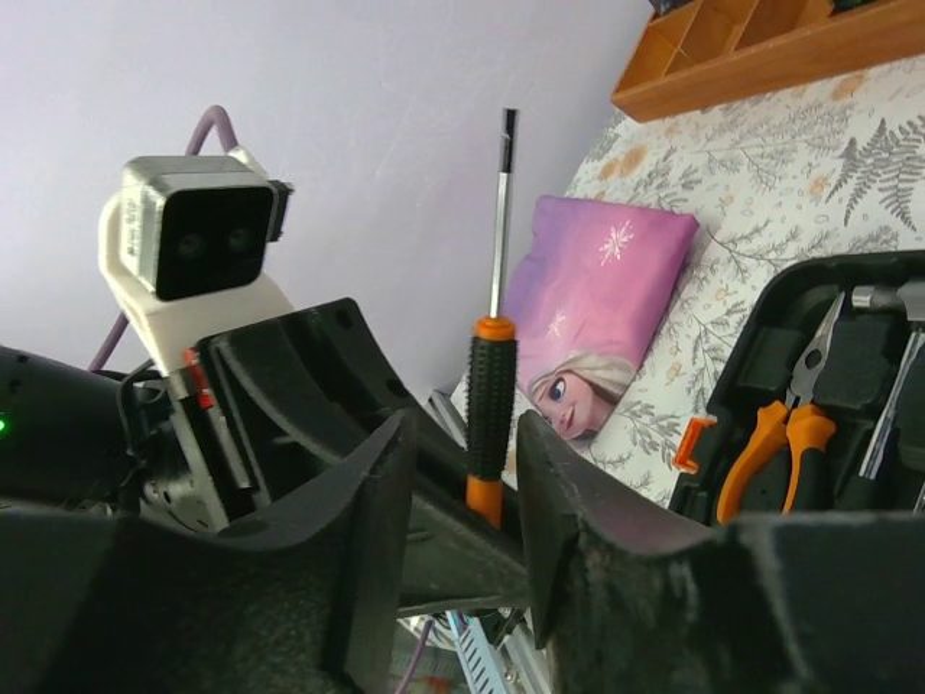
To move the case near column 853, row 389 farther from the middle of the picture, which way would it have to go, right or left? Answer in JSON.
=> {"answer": "right"}
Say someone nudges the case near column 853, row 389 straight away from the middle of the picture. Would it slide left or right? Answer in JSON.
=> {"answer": "right"}
